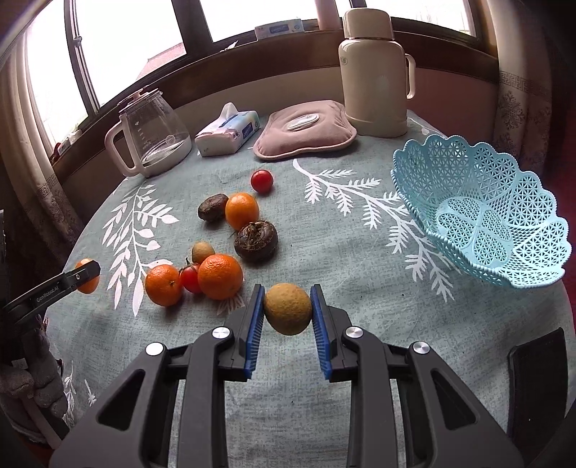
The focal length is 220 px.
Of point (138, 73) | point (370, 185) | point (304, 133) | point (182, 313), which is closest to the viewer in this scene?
point (182, 313)

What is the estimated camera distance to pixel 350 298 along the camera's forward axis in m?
0.164

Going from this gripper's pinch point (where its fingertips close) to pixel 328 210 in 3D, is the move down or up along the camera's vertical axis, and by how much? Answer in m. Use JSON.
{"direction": "up", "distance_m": 0.065}

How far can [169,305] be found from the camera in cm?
18.3

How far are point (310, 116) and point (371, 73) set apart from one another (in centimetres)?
13.3

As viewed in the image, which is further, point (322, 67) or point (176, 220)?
point (322, 67)

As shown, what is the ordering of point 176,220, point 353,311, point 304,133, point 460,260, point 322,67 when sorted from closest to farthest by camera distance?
point 460,260 → point 353,311 → point 176,220 → point 304,133 → point 322,67

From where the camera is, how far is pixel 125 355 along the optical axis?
6.06 inches

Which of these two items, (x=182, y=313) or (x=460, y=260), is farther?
(x=182, y=313)

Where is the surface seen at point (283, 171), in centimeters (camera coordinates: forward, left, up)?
(30.4, 0.2, 9.2)

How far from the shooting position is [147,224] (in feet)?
0.987

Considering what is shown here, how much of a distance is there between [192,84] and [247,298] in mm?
611

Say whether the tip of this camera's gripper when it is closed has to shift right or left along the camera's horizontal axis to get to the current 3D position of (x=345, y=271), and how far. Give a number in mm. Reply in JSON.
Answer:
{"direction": "right", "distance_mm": 50}

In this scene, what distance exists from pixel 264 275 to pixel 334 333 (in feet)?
0.408

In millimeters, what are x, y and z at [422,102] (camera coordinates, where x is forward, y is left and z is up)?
(498, -425, 416)

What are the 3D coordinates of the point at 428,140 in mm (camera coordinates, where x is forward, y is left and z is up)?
(206, -172, 114)

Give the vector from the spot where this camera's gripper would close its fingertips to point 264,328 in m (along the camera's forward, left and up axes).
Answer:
(0.032, 0.017, -0.035)

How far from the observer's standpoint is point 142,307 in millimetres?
196

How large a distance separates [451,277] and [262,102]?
59.3cm

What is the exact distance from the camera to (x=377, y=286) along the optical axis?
16.4cm

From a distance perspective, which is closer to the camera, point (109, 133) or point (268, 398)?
point (268, 398)

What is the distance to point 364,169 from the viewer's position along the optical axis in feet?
0.898

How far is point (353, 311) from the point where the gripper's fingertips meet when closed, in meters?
0.061

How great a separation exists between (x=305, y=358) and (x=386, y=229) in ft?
0.460

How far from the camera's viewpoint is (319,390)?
117mm

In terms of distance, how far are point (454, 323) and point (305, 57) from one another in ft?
2.051

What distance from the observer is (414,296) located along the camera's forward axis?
15.0 cm
